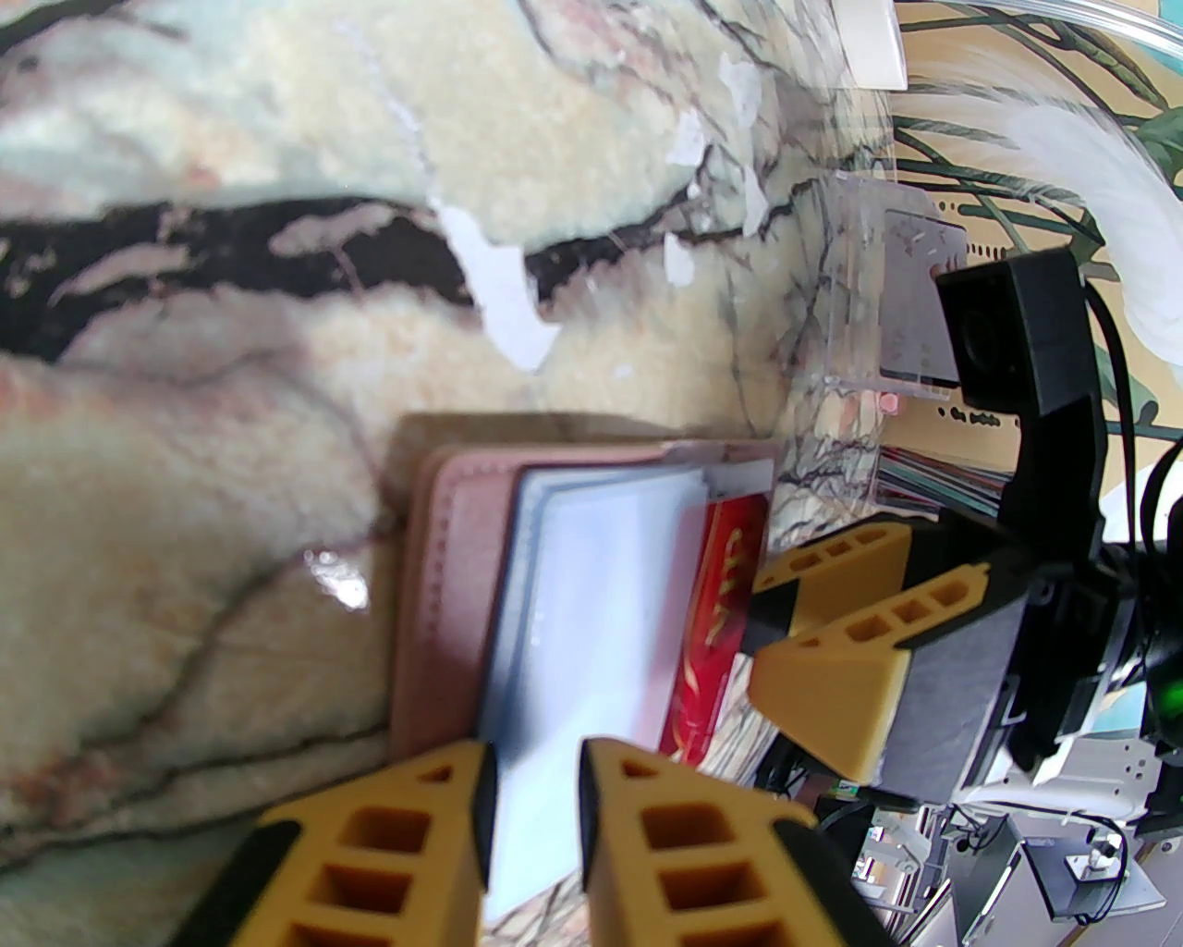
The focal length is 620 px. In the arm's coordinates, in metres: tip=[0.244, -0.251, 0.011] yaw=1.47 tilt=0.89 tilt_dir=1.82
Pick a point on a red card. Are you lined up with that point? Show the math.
Red card: pixel (720, 601)
Going straight down, the gripper lands at: (503, 740)
Gap right in the image: about 0.069 m
Gap up in the image: about 0.001 m
Image right, in the arm's axes = (cos(yaw), sin(yaw)) = (cos(1.47), sin(1.47)) = (0.101, 0.995)
Image up, in the arm's axes = (-sin(yaw), cos(yaw)) = (-0.995, 0.101)
Move = gap right * image right + gap up * image up = 0.069 * (0.101, 0.995) + 0.001 * (-0.995, 0.101) = (0.006, 0.069) m
New position = tip + move = (0.244, -0.251) + (0.006, 0.069) = (0.250, -0.182) m
Distance to move = sqrt(0.006^2 + 0.069^2) = 0.069 m
Lined up (within 0.02 m)? 0.069 >= 0.02, so no
